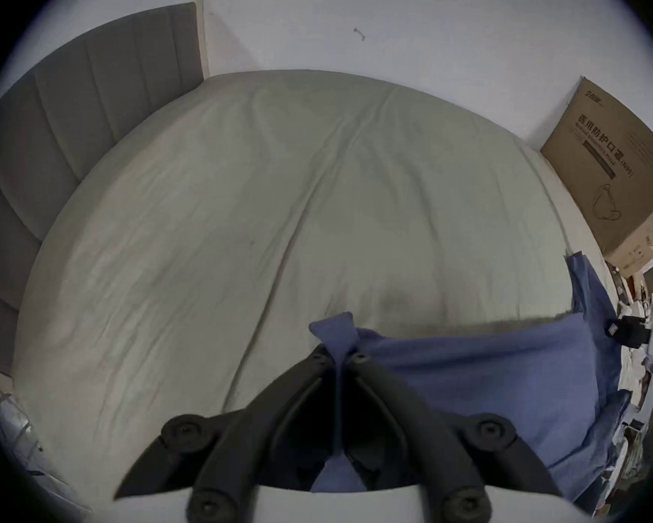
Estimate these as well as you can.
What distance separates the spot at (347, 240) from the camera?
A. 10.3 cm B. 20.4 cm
B

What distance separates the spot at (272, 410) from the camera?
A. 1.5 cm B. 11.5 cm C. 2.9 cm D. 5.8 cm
D

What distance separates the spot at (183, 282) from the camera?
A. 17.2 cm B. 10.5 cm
A

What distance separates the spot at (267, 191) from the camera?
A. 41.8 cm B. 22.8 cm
B

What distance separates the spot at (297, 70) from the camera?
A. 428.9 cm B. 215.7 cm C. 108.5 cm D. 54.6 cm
D

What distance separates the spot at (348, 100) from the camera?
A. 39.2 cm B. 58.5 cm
A

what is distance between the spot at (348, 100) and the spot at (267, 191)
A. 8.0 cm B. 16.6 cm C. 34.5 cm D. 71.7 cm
C

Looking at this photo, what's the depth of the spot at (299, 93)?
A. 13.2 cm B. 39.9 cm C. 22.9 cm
B

